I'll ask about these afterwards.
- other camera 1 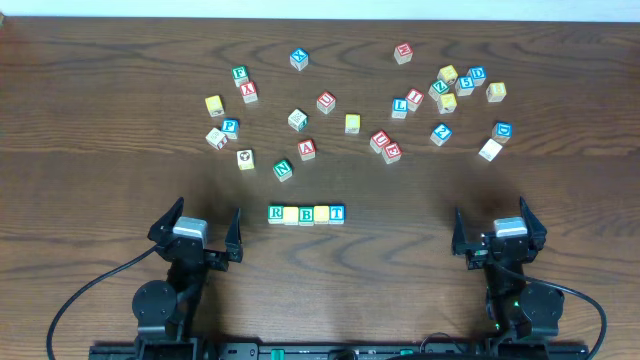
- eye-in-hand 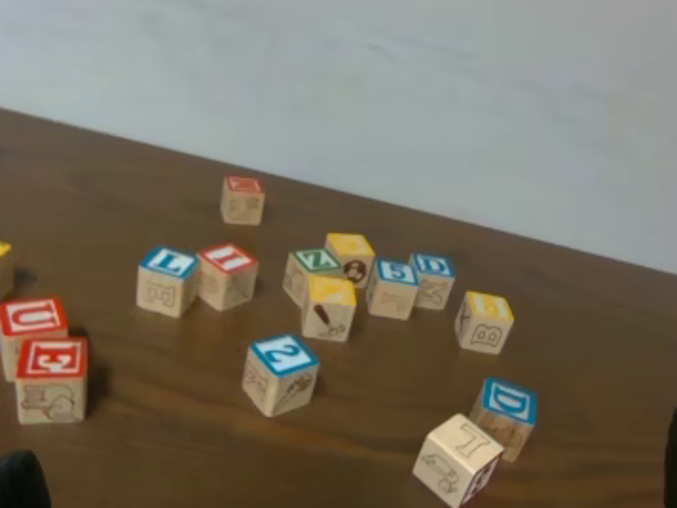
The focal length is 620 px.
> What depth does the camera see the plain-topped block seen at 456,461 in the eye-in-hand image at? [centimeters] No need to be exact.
30 cm
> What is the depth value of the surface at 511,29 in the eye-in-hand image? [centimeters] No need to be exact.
53 cm
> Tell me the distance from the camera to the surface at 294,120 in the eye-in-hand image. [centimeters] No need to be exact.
59 cm
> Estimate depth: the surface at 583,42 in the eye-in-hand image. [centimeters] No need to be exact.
53 cm
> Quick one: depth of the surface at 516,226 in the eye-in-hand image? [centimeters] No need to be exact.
62 cm
